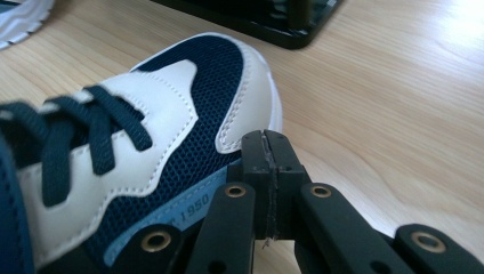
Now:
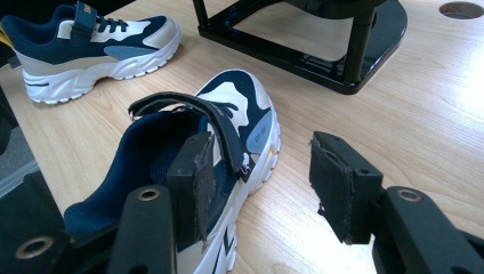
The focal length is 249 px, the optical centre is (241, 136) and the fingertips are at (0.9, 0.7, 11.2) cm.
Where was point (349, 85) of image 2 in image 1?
[297, 33]
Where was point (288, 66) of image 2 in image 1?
[209, 15]
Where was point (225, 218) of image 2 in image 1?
out of view
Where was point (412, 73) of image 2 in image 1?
[391, 7]
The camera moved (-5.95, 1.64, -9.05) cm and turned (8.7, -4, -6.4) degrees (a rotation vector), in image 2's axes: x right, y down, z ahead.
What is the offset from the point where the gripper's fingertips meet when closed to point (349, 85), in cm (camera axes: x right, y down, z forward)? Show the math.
Same point in image 1: (297, 33)
Lens distortion: small
Corrected for the turn = (297, 33) rotated by (-8.7, 4, 6.4) degrees = (321, 81)
Parallax in x = 321 − 349 = -28 px
Pixels from centre = 321 − 241 = 80 px
Depth = (focal length × move right − pixels from centre × move ahead) / parallax = (249 × (-5.95) − 80 × (-9.05)) / (-28) = (-1481.55 − (-724)) / (-28) = -757.55 / (-28) = 27.1 cm
Right of the camera = (x − centre x) × depth / focal length = (349 − 241) × 27.1 / 249 = 11.8 cm
Down from the camera = (y − centre y) × depth / focal length = (85 − 136) × 27.1 / 249 = -5.6 cm
Offset = (right, down, depth) − fingertips = (11.8, -5.6, 27.1) − (0.9, 0.7, 11.2) = (10.9, -6.3, 15.9) cm
Is that point where the fingertips would close? no
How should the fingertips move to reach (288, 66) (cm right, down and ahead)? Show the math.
Same point in image 1: (209, 15)
Lens distortion: small
Corrected for the turn = (209, 15) rotated by (-8.7, 4, 6.4) degrees = (239, 58)
Parallax in x = 239 − 288 = -49 px
Pixels from centre = 239 − 241 = -2 px
Depth = (focal length × move right − pixels from centre × move ahead) / parallax = (249 × (-5.95) − (-2) × (-9.05)) / (-49) = (-1481.55 − 18.1) / (-49) = -1499.65 / (-49) = 30.6 cm
Right of the camera = (x − centre x) × depth / focal length = (288 − 241) × 30.6 / 249 = 5.8 cm
Down from the camera = (y − centre y) × depth / focal length = (66 − 136) × 30.6 / 249 = -8.6 cm
Offset = (right, down, depth) − fingertips = (5.8, -8.6, 30.6) − (0.9, 0.7, 11.2) = (4.9, -9.3, 19.4) cm
Is that point where the fingertips would close? no
